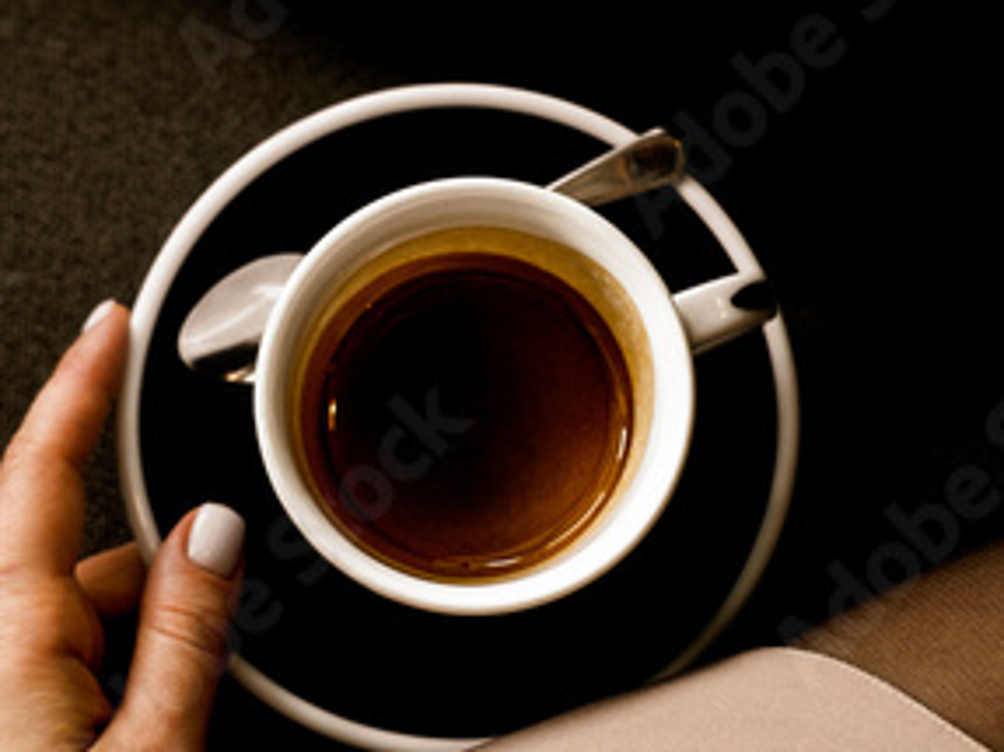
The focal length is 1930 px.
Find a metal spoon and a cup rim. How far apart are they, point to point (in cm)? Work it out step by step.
Metal spoon: pixel (271, 274), depth ≈ 41.2 cm
Cup rim: pixel (484, 215), depth ≈ 39.0 cm
Offset in the image plane ≈ 4.8 cm
Depth offset = 41.2 - 39.0 = 2.2 cm
Distance = sqrt(offset in the image plane^2 + depth offset^2) = sqrt(4.8^2 + 2.2^2) = 5.3 cm
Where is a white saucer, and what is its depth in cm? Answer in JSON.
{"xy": [372, 631], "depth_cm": 43.2}
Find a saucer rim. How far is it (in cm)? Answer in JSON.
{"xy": [320, 131], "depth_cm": 41.9}
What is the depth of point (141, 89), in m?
0.515
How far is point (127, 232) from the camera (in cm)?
51.2
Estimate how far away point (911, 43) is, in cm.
54.4
